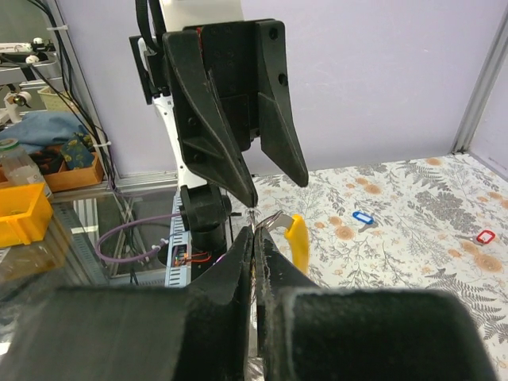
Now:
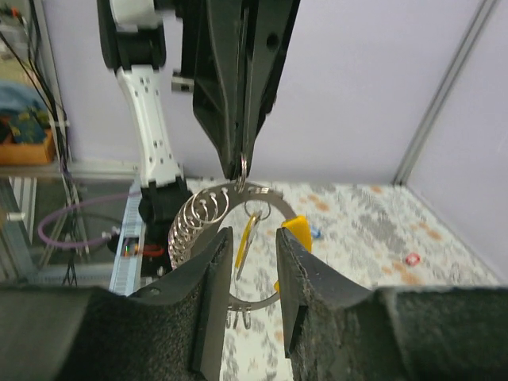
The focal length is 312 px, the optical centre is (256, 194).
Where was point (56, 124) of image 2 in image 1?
[99, 145]
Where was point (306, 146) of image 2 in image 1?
[348, 126]
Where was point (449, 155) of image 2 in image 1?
out of view
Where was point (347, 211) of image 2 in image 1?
[401, 191]
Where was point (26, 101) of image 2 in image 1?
[74, 128]
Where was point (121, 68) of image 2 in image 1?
moved
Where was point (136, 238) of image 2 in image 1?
[184, 246]
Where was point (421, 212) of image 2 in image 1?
[491, 180]
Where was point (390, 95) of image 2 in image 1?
[438, 53]
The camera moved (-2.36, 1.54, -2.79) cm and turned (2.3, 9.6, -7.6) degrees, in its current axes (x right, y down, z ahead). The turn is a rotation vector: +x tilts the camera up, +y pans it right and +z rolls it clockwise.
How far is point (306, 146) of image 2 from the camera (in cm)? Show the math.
In image 1: (348, 126)
Lens distortion: small
With the camera's turn undone = (348, 126) rotated by (-2.3, -9.6, 7.6) degrees = (300, 150)
Shift in x = 300 - 306 = -6 px, too small to triangulate
Estimated depth ≈ 92.7 cm
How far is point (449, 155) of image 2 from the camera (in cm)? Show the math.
In image 1: out of view, so can't triangulate
Estimated depth ≈ 88.6 cm
